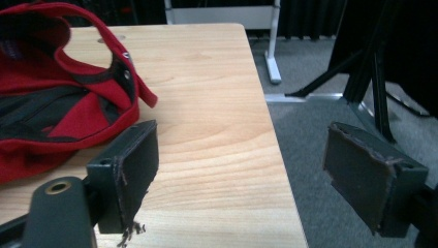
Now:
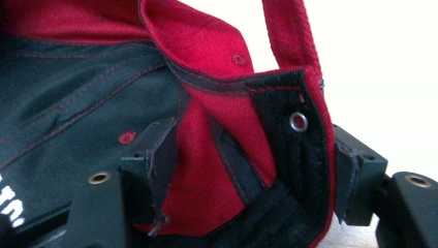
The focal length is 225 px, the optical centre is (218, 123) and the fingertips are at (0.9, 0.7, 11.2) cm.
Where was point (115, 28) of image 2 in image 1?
[46, 82]
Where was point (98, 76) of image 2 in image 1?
[30, 101]
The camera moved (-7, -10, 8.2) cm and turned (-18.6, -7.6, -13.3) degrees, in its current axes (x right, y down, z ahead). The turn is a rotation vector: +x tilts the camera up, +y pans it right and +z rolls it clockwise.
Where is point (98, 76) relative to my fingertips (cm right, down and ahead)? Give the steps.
Same point in image 1: (30, 101)
Lens distortion: small
Without the rotation = (30, 101) rotated by (18.6, 7.6, 13.3) degrees = (76, -13)
Shift in y = -13 − 76 = -89 px
Pixels from centre = -13 − 123 = -136 px
Depth = (focal length × move down − pixels from centre × move ahead) / shift = (225 × (-10) − (-136) × 8.2) / (-89) = (-2250 − (-1115.2)) / (-89) = -1134.8 / (-89) = 12.8 cm
Right of the camera = (x − centre x) × depth / focal length = (98 − 218) × 12.8 / 225 = -6.8 cm
Down from the camera = (y − centre y) × depth / focal length = (76 − 123) × 12.8 / 225 = -2.7 cm
Offset = (right, down, depth) − fingertips = (-6.8, -2.7, 12.8) − (0.9, 0.7, 11.2) = (-7.7, -3.4, 1.6) cm
Between the fingers? no
